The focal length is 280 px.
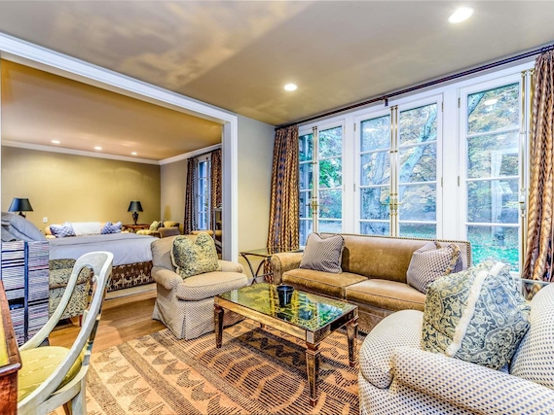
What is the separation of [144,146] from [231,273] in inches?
179

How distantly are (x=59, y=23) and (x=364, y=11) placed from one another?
2.26 meters

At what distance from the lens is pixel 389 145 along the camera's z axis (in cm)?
353

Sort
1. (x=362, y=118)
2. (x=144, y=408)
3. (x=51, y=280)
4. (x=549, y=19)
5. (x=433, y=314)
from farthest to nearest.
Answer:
(x=362, y=118)
(x=51, y=280)
(x=549, y=19)
(x=144, y=408)
(x=433, y=314)

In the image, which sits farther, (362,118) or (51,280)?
(362,118)

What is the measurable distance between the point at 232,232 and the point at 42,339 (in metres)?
2.75

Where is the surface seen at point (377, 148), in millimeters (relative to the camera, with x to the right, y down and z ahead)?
(1311, -778, 3674)

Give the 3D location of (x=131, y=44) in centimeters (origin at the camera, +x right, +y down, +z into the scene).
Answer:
(-123, -139, 233)

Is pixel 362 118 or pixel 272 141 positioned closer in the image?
pixel 362 118

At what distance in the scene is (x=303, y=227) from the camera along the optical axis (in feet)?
14.7

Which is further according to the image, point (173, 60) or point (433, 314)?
point (173, 60)

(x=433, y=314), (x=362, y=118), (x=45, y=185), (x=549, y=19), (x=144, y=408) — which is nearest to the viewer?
(x=433, y=314)

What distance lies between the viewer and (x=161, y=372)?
6.49 ft

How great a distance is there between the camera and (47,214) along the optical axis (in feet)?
20.3

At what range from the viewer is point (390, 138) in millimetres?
3517

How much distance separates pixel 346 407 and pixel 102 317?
8.86 feet

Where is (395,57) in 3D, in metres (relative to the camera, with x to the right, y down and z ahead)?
(1.11, -1.40, 2.63)

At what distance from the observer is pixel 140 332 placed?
2634mm

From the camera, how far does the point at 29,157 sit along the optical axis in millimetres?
5972

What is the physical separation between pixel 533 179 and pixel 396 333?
212 cm

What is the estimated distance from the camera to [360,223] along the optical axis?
381cm

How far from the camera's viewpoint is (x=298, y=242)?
4.43 meters

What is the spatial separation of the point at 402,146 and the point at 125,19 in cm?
307
